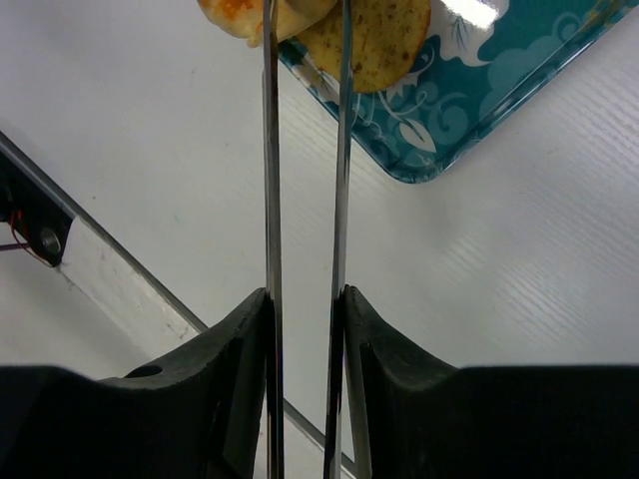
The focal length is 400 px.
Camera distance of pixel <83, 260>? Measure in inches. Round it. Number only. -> 16
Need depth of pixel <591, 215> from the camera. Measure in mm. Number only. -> 204
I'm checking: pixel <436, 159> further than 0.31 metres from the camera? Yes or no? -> no
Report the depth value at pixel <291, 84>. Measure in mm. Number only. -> 252
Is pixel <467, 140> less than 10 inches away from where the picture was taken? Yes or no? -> yes
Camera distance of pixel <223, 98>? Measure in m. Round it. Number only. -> 0.28
